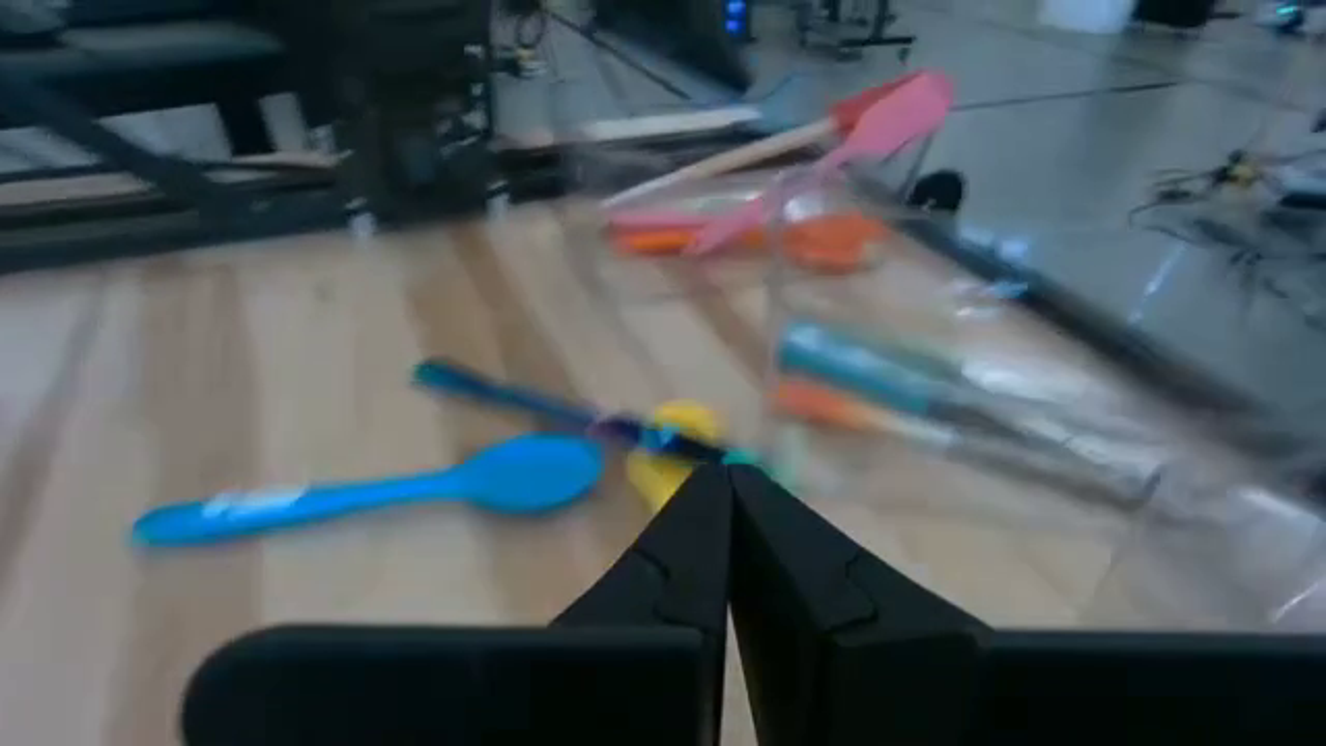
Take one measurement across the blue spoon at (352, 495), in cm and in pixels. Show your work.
Real size ≈ 20.1 cm
Endpoints: (135, 522), (602, 464)
Size in the image = √((602 − 135)² + (522 − 464)²) = 471 px
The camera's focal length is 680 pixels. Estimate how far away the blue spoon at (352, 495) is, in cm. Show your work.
Distance = focal length × real size ÷ size in the image = 680 × 20.1 ÷ 471 = 29.0 cm
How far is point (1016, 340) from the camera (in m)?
0.448
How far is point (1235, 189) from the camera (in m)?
3.005
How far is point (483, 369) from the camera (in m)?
0.397
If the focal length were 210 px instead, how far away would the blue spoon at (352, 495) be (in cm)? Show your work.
Distance = focal length × real size ÷ size in the image = 210 × 20.1 ÷ 471 = 9.0 cm
